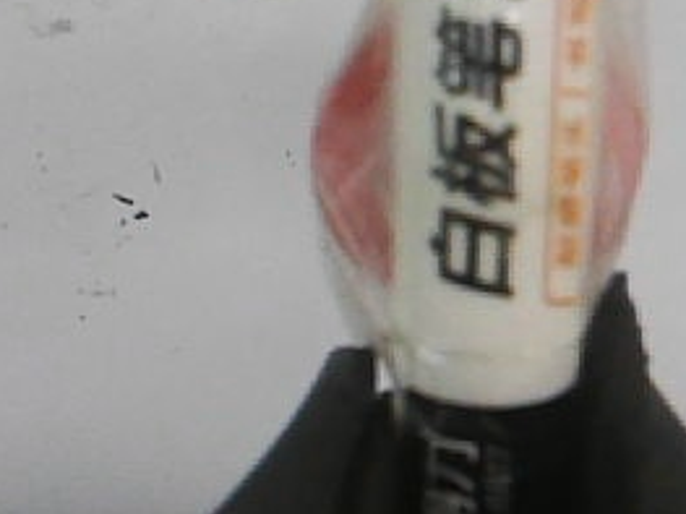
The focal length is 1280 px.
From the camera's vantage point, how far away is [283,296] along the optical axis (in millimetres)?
272

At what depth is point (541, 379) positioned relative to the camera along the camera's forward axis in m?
0.096

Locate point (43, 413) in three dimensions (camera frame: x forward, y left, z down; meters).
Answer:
(0.284, 0.062, 0.032)

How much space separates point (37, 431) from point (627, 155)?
0.181 m

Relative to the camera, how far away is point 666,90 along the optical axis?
0.250m

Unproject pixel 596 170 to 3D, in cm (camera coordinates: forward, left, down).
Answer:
(9.0, -1.8, -0.6)

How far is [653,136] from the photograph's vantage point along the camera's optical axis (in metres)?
0.257

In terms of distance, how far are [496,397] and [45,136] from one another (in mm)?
171

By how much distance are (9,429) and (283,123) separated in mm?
92

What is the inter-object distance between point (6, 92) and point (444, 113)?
0.566ft

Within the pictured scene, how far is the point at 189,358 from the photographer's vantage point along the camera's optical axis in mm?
279

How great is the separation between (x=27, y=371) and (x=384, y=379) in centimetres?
18.2

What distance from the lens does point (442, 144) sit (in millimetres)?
89

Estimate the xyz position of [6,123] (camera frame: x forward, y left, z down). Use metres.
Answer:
(0.248, 0.062, -0.025)

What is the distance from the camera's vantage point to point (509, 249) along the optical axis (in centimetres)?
9.0

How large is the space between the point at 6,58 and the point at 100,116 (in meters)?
0.019

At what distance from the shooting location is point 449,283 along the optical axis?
9.3 centimetres

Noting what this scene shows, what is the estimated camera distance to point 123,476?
0.295 metres
